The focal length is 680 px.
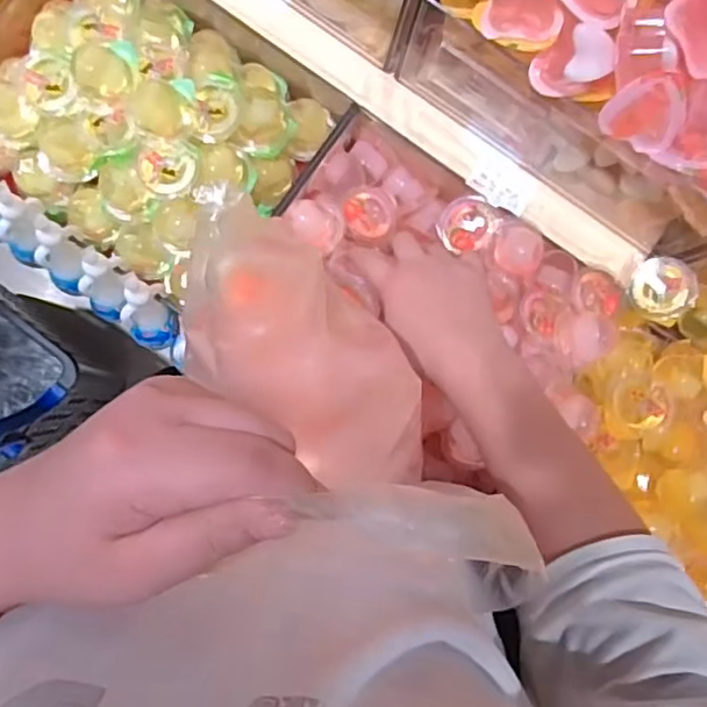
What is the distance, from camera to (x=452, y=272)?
53.0 cm

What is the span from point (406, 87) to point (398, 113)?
0.028 meters

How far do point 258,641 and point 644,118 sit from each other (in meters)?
0.428

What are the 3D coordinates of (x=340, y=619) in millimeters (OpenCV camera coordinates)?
(-6, 110, 282)

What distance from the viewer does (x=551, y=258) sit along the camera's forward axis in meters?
0.618

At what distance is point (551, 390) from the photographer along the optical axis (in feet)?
1.905

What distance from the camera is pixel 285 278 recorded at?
395mm

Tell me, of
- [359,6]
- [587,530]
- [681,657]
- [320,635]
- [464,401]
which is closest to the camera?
[320,635]

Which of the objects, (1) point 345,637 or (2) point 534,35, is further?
(2) point 534,35

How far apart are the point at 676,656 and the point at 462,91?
46.7 centimetres

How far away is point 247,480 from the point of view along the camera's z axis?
0.218 meters

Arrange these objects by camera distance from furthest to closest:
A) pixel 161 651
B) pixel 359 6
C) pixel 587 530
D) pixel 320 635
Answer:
pixel 359 6, pixel 587 530, pixel 320 635, pixel 161 651

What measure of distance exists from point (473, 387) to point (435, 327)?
0.055m

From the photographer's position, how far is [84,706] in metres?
0.208

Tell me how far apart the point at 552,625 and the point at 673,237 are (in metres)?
0.382

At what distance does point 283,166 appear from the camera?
644mm

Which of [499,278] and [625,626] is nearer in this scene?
[625,626]

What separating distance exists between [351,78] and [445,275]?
23.3 centimetres

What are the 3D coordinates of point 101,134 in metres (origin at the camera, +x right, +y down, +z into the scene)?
(-0.211, -0.184, 0.574)

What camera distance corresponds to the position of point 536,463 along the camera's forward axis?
437 millimetres

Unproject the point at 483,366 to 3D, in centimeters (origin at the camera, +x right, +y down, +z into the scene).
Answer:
(8.9, 0.9, 47.1)

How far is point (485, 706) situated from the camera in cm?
28.5

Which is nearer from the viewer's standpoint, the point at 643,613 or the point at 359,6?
the point at 643,613
